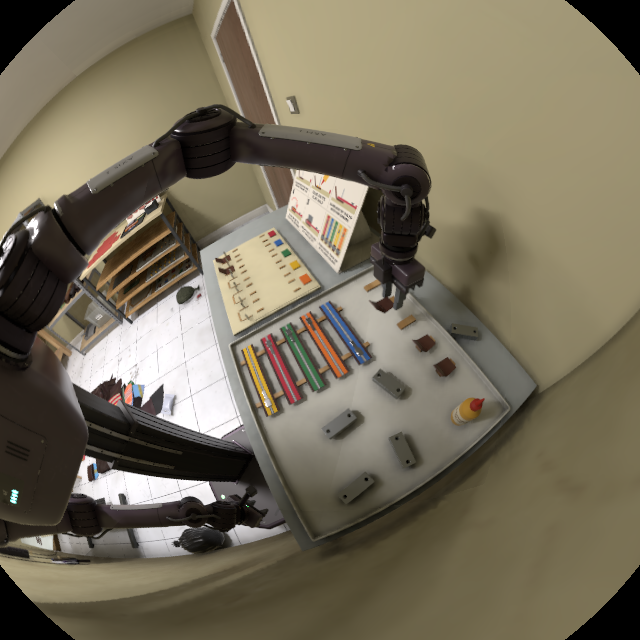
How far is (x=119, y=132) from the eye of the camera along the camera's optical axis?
122.2 centimetres

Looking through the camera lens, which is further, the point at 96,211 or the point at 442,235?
the point at 442,235

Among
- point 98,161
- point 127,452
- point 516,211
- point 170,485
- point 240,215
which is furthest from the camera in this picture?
point 240,215

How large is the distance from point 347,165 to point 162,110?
255.9cm

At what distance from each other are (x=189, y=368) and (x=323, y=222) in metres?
1.514

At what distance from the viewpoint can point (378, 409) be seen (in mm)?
446

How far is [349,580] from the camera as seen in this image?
0.536ft

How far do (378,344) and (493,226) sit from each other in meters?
0.351

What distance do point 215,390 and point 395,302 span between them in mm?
1404

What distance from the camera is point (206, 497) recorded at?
3.499ft

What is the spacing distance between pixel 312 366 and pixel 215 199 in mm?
2548

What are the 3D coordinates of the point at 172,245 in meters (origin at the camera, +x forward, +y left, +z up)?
(1.894, 1.368, 0.691)

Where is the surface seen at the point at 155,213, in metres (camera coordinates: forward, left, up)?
(1.593, 1.395, 0.903)

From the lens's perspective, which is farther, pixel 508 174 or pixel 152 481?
pixel 152 481

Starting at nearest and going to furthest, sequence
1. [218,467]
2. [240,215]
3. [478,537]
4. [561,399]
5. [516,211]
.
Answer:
[478,537], [561,399], [516,211], [218,467], [240,215]

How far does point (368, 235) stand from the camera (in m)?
0.736

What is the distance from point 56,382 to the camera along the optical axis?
17.6cm

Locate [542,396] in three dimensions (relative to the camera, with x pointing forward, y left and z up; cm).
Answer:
(35.1, -48.2, -16.6)

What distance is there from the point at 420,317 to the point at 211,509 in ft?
2.224

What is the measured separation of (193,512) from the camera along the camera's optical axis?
0.366 metres

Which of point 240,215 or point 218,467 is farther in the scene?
point 240,215

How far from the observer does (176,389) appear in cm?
154.3

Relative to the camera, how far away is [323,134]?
0.248 m
